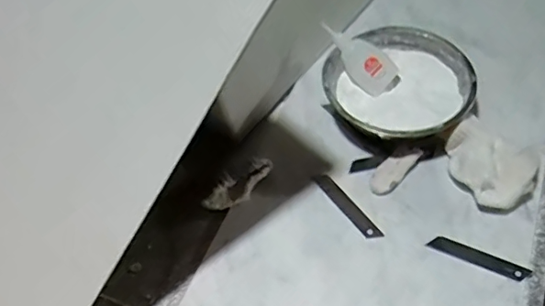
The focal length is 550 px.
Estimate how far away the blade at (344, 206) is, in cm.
56.9
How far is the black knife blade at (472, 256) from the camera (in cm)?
53.7
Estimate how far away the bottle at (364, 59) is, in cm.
61.7
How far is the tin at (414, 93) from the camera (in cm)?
61.8
